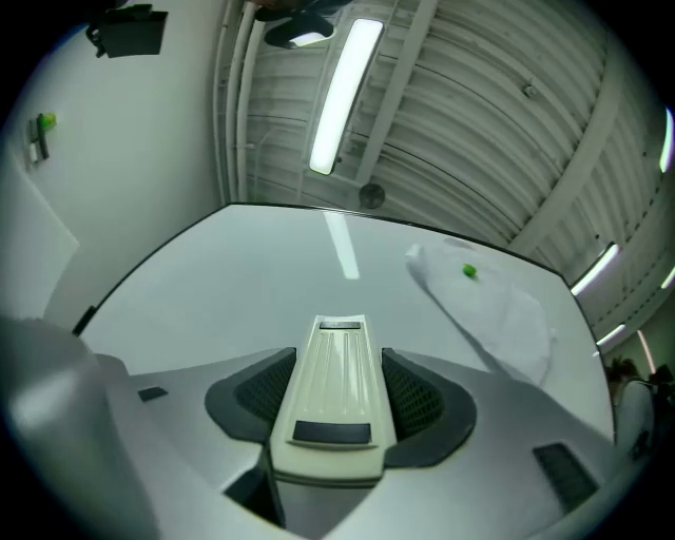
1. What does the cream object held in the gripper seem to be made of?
It seems to be made of hard plastic.
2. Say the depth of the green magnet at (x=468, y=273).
9.5 inches.
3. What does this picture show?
A fisheye view past a gripper holding a cream-coloured object with dark pads, facing a glossy white board with a white sheet of material held on it by a small green piece.
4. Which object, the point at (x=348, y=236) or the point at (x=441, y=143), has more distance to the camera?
The point at (x=441, y=143).
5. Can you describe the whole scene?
A grey gripper with black textured pads holds a ridged cream object in front of a shiny white board, where a thin white sheet hangs beneath a small green piece. Above is a corrugated ceiling with beams and long bright lights, and a pale wall with pipes is on the left. Part of a person's head seems to be visible at the right edge.
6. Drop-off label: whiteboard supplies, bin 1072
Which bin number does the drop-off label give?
The label gives bin 1072.
